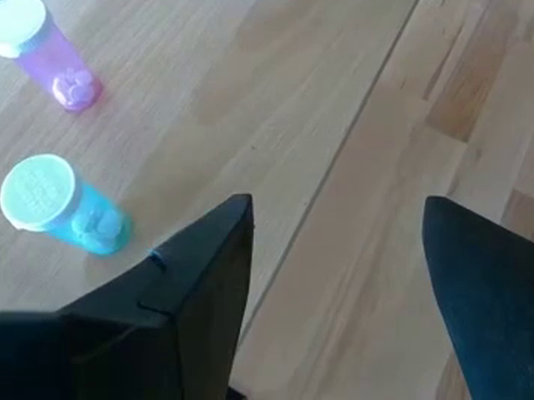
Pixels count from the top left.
Query: Seen from the camera, to align the gripper with the translucent bluish bottle near x=52, y=205, should I move the gripper right or left?
Result: left
Query: Which side edge of the image, left or right, would the pink bottle near x=23, y=35 reach first if pushed sideways along the shortest route out?
Result: left
Query: Scanning this photo from bottom to top, which do you reach first, the translucent bluish bottle near x=52, y=205 or the pink bottle near x=23, y=35?
Result: the translucent bluish bottle
Query: Suppose a check flags an error unless the translucent bluish bottle near x=52, y=205 sits left of the gripper from the camera's view. Would the check pass?
Result: yes
